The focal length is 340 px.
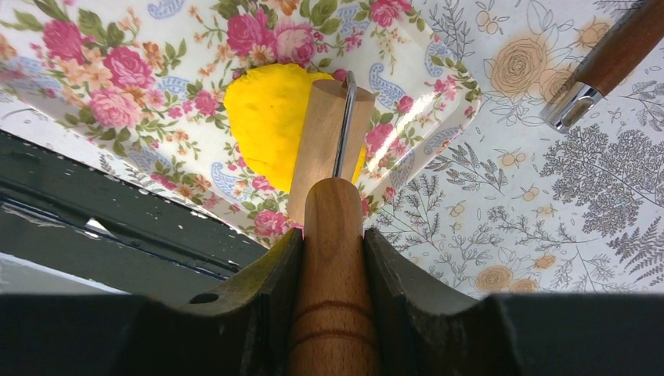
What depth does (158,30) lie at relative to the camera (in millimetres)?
222

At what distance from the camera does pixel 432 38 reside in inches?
8.81

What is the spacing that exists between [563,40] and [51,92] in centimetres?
37.0

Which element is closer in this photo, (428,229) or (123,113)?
(123,113)

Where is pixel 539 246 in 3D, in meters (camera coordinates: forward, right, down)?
(0.344, 0.209, 0.056)

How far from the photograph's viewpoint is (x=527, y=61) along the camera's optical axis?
252mm

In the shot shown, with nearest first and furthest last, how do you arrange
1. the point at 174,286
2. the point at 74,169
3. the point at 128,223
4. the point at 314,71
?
the point at 314,71
the point at 74,169
the point at 128,223
the point at 174,286

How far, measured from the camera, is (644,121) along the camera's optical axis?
282 mm

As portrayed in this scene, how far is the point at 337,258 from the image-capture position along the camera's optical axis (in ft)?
0.39

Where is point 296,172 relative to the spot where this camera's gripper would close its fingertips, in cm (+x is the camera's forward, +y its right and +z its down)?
(7.4, -2.5, -3.1)

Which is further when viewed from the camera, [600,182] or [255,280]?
[600,182]

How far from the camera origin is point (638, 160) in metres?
0.30

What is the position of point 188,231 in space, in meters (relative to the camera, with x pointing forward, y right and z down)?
(0.305, -0.133, 0.036)

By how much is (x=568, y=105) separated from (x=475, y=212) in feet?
0.38

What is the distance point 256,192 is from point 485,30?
0.21 metres

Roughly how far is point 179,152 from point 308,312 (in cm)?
21.2

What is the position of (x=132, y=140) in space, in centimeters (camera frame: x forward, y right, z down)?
(25.9, -15.6, -3.9)

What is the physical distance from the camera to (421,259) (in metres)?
0.34

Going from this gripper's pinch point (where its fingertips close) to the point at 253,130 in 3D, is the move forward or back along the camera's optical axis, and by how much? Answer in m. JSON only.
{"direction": "forward", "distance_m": 0.103}

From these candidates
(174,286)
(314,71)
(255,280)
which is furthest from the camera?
(174,286)

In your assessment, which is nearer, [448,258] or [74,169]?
[74,169]

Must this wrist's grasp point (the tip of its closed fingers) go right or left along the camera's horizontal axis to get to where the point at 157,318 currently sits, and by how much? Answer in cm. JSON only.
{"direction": "left", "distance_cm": 1.7}

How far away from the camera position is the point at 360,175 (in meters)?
0.29

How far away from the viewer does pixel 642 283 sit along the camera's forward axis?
38.2 centimetres

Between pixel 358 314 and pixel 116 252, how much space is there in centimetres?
29.4

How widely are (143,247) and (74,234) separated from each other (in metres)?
0.06

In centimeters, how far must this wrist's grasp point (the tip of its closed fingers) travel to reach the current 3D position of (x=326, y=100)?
8.2
